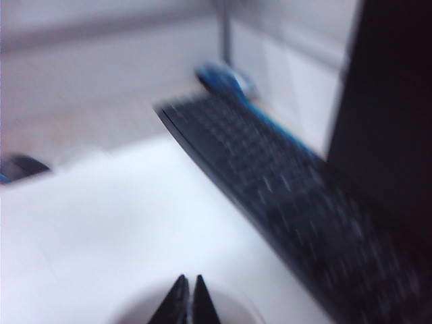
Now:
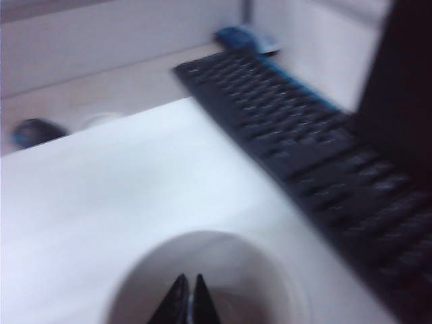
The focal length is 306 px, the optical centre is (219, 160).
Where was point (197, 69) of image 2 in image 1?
[178, 107]
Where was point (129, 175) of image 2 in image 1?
[110, 212]
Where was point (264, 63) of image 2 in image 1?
[241, 102]
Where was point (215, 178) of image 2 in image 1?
[194, 214]
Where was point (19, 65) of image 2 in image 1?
[3, 98]
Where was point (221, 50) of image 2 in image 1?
[200, 86]
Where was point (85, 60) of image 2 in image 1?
[69, 94]
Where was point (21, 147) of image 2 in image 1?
[3, 181]
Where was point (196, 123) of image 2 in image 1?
[177, 160]
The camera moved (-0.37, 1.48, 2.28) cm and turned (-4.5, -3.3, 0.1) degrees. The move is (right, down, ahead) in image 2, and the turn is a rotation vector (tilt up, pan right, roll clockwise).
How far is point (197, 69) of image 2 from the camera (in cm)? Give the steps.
Same point in image 1: (178, 107)
Lens distortion: small
Without the rotation = (178, 107) rotated by (4.5, 3.3, -0.1) degrees = (195, 82)
Disparity in y = 82 − 69 = 13 px
Pixels from centre = 82 − 160 = -78 px
Depth = (focal length × move down − pixels from centre × move ahead) / disparity = (306 × 1.48 − (-78) × 2.28) / 13 = (452.88 − (-177.84)) / 13 = 630.72 / 13 = 48.5 cm
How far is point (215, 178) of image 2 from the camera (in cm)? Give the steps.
Same point in image 1: (194, 214)
Lens distortion: small
Without the rotation = (194, 214) rotated by (4.5, 3.3, -0.1) degrees = (212, 189)
Disparity in y = 189 − 178 = 11 px
Pixels from centre = 189 − 160 = 29 px
Depth = (focal length × move down − pixels from centre × move ahead) / disparity = (306 × 1.48 − 29 × 2.28) / 11 = (452.88 − 66.12) / 11 = 386.76 / 11 = 35.2 cm
